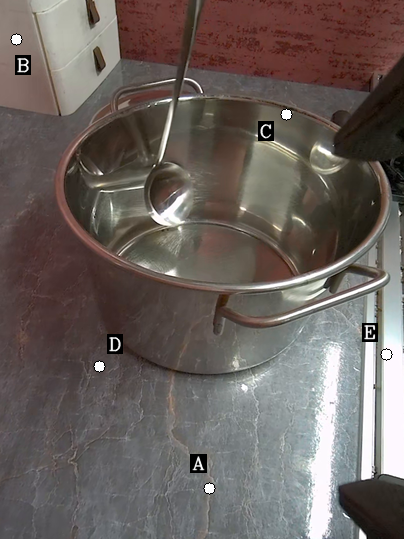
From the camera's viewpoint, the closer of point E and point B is point E.
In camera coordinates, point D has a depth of 35.2 cm.
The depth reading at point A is 28.6 cm.
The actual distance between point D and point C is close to 32.4 cm.
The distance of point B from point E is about 70.3 cm.
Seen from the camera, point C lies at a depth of 38.7 cm.
